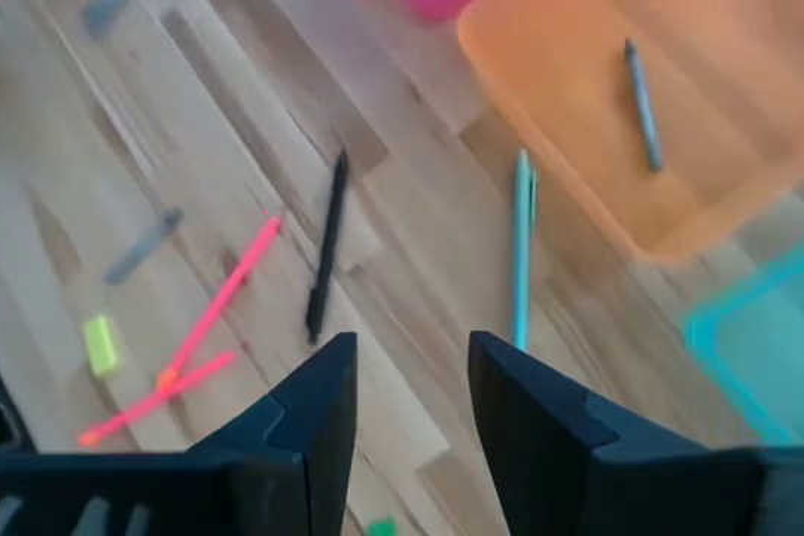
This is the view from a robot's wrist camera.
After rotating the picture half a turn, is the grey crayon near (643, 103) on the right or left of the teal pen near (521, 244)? left
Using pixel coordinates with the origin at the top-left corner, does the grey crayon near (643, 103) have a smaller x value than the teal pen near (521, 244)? no
